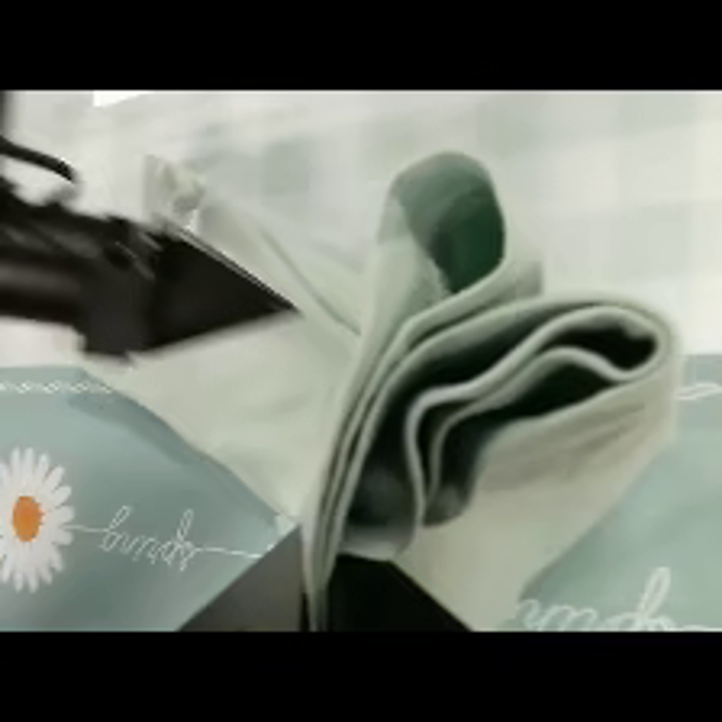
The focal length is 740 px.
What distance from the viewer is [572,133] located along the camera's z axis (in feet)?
1.359

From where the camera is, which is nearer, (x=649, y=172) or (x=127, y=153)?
(x=649, y=172)

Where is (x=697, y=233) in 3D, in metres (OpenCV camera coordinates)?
(0.196, -0.085, 0.378)

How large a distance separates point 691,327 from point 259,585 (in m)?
0.311

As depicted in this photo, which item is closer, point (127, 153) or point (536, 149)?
point (536, 149)

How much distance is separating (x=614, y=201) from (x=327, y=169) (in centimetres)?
18.9

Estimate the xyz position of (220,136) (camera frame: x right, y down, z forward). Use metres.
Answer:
(-0.069, -0.197, 0.551)

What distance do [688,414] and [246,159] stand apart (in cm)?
34.1

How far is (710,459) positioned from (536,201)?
16.9 cm

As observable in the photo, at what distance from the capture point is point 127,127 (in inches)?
23.79

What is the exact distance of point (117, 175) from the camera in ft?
1.989

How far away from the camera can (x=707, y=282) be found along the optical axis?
37.3 cm

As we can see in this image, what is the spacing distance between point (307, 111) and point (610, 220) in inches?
8.79

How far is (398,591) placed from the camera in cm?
14.9

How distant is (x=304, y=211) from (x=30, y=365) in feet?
0.930

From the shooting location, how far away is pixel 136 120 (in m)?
0.599

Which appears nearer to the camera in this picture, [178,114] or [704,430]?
[704,430]

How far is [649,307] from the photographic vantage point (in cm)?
38.6

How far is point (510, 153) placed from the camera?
432mm

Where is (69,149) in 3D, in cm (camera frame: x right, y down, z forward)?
(-21.1, -21.8, 64.1)

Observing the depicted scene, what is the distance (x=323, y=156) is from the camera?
19.72 inches
